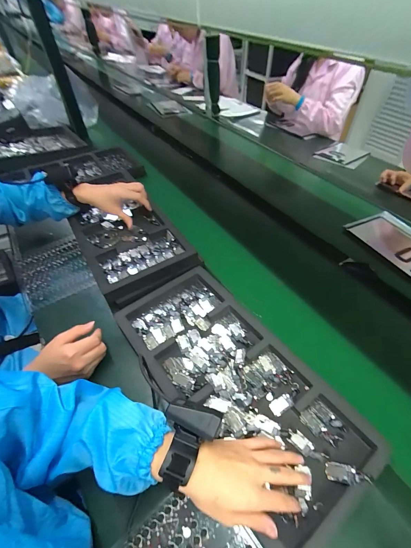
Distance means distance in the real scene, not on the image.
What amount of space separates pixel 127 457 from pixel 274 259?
2.122 ft

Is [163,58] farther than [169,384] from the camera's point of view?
Yes

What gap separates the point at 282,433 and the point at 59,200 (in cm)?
70.3

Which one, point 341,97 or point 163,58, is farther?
point 163,58

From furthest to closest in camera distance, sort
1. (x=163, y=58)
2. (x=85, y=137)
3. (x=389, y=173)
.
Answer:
(x=163, y=58)
(x=85, y=137)
(x=389, y=173)

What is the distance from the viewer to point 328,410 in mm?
354

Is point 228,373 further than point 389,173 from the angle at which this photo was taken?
No

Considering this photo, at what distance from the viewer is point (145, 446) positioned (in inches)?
10.76

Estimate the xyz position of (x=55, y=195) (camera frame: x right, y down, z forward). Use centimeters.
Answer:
(-35.1, -17.4, 64.1)

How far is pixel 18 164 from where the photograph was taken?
3.207ft

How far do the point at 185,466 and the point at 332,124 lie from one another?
153.9 centimetres

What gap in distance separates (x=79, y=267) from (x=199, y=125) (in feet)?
3.493

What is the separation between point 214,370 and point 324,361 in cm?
24.2

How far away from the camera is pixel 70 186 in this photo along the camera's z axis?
0.631 metres

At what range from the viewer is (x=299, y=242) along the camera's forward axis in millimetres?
717

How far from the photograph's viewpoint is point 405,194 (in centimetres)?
87.2

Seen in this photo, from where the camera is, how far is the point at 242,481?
0.850ft

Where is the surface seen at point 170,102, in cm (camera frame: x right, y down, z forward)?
(-19.1, -98.5, 162.4)

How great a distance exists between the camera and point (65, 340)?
421mm

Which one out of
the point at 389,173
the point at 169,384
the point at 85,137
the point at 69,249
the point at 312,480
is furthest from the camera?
the point at 85,137

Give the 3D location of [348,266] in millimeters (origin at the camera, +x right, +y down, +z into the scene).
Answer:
(376, -12, 619)

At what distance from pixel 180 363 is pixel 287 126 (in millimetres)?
1475

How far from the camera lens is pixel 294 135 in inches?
53.49
